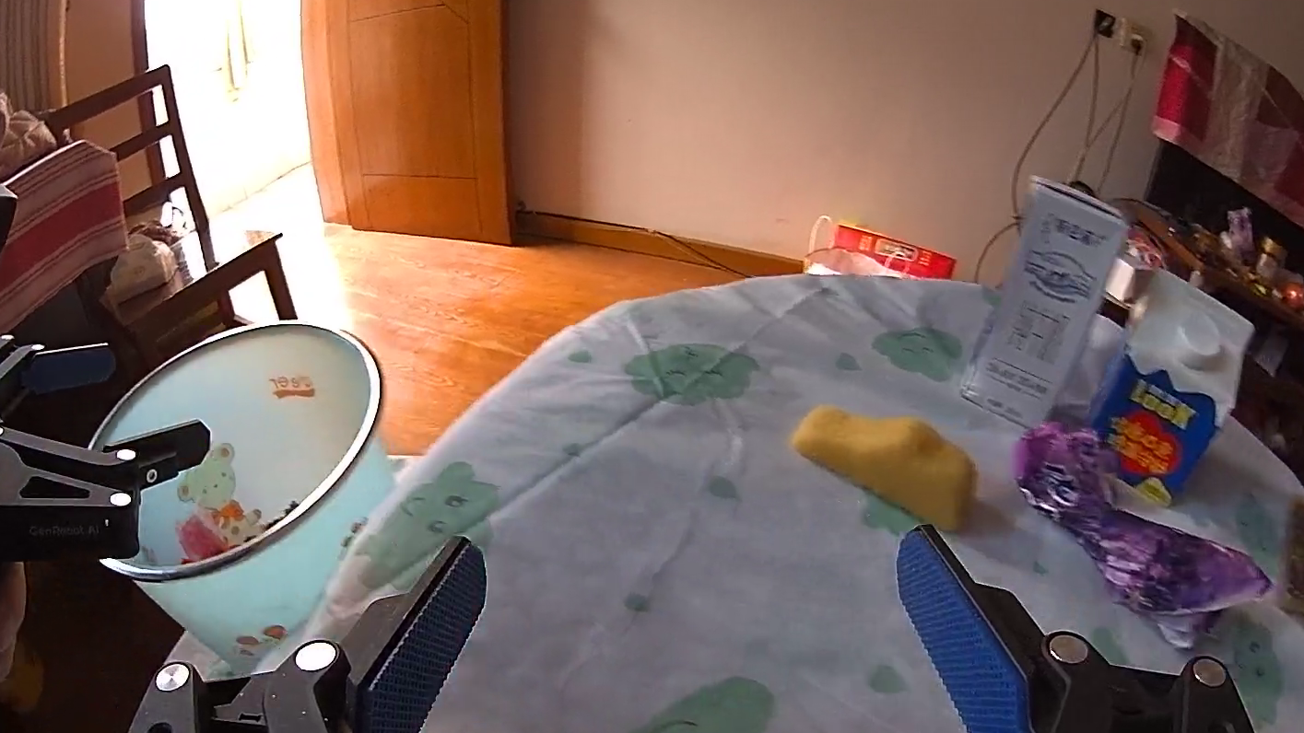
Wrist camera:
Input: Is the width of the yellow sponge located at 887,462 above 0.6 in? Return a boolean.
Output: true
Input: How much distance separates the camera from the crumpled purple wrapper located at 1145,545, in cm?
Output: 17.5 cm
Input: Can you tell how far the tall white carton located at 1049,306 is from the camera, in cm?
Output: 24.9 cm
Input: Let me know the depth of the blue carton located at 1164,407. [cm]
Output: 22.2 cm
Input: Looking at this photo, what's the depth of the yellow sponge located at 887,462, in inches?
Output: 8.8 in
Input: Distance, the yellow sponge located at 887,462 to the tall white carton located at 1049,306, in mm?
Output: 129 mm
